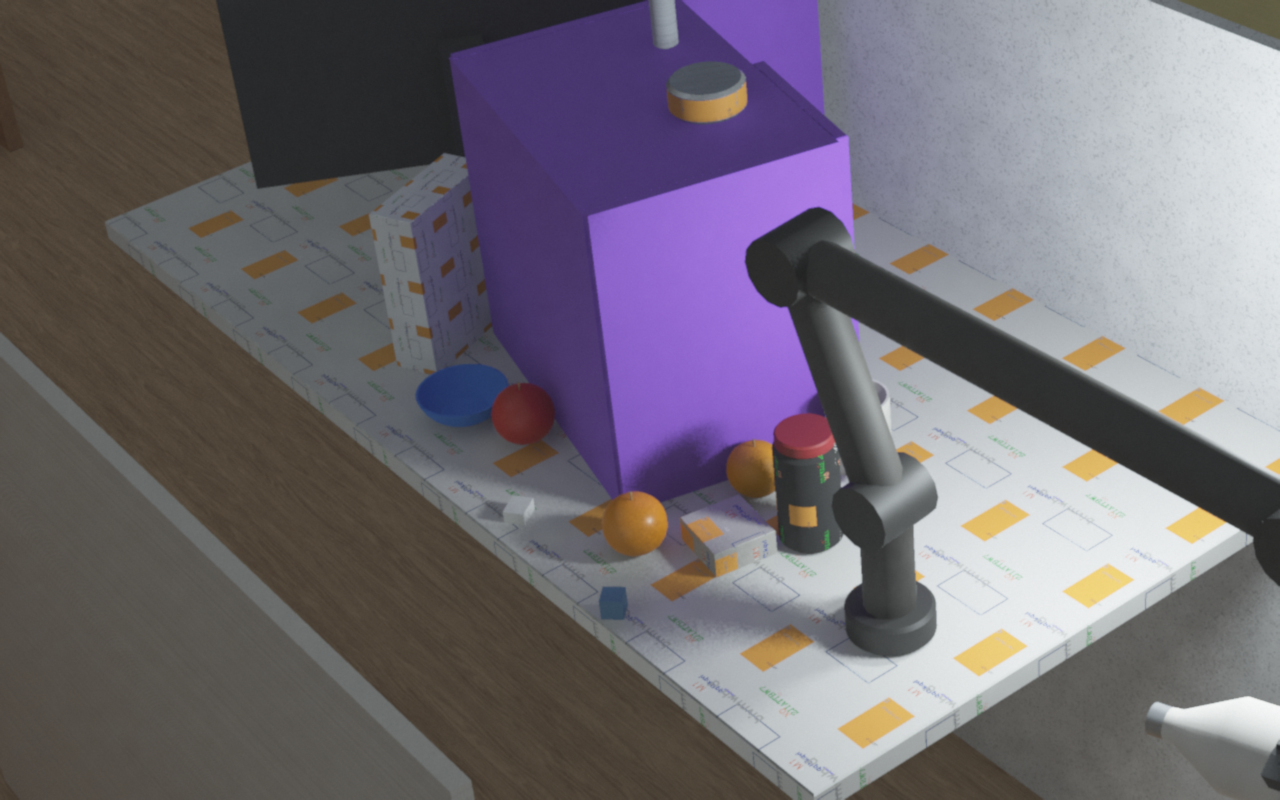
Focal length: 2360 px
Can you tell how far the can at <706, 92> is from the camera in feet?
Answer: 8.2
As seen in the photo, which lies farther from the camera: pixel <234, 133> or the bowl at <460, 394>?
Answer: pixel <234, 133>
Depth reading at the jar at <806, 483> in feet?
Answer: 8.0
